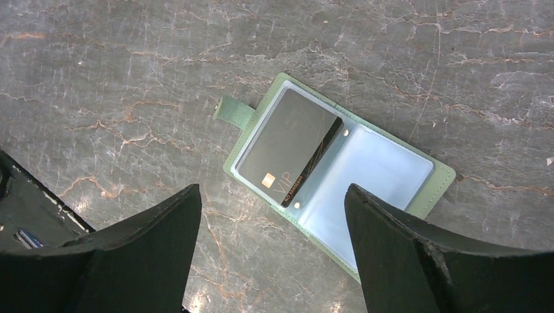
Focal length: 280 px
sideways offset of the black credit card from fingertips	right: 19 mm
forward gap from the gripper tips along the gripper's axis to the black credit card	80 mm
